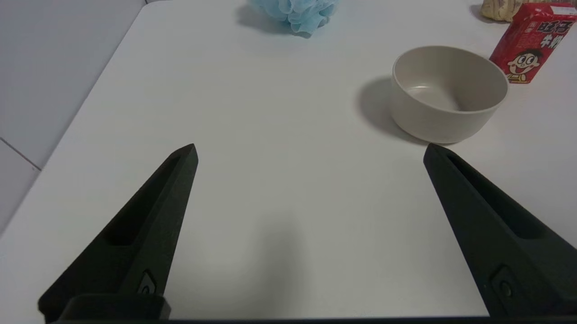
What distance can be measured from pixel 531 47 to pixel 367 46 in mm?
197

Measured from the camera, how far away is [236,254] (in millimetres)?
250

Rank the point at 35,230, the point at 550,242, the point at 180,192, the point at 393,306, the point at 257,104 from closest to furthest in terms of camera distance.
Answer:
the point at 550,242 < the point at 180,192 < the point at 393,306 < the point at 35,230 < the point at 257,104

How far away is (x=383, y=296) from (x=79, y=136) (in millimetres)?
376

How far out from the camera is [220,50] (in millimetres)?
453

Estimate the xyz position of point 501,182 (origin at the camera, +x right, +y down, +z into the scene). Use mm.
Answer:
(211, 23, 281)

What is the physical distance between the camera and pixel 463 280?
227 millimetres

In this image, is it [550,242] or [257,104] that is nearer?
[550,242]

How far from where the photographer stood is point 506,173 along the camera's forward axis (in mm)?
288

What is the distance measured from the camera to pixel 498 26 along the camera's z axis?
1.506 ft

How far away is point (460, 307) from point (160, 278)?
0.749 feet

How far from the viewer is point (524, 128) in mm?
322

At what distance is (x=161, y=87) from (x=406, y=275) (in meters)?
0.372

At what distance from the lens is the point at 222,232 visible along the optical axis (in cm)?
26.3

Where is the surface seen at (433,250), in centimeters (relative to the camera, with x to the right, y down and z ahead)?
(12.5, 7.6, 24.3)

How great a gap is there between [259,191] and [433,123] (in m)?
0.184

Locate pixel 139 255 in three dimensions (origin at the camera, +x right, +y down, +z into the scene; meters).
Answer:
(-0.036, 0.023, 0.071)

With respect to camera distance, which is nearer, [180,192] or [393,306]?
[180,192]

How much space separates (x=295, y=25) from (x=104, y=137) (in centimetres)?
31.4

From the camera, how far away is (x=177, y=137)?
1.115ft

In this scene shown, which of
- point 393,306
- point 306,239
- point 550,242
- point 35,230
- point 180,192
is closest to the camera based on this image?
point 550,242

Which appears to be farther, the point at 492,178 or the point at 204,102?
the point at 204,102

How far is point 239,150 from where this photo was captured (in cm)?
32.1
